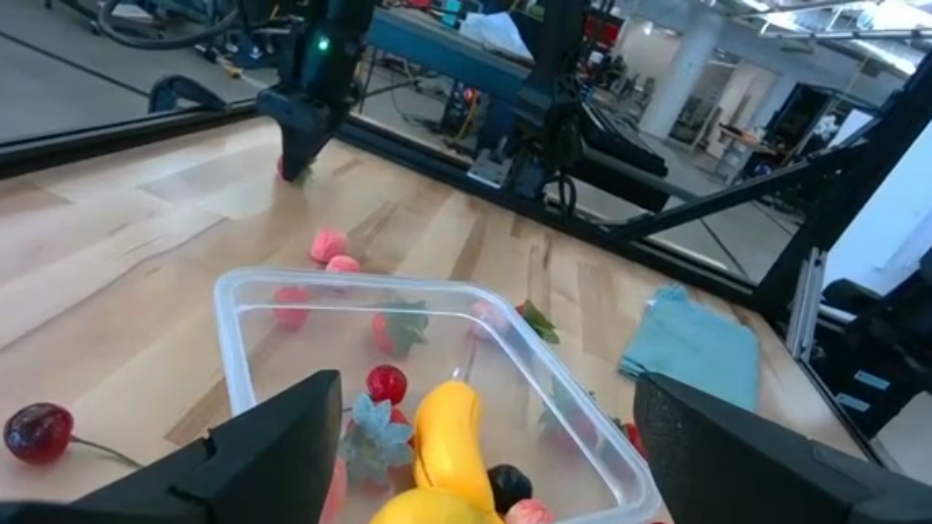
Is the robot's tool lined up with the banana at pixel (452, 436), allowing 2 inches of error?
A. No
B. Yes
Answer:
A
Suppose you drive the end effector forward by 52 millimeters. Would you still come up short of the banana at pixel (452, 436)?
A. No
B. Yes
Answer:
B
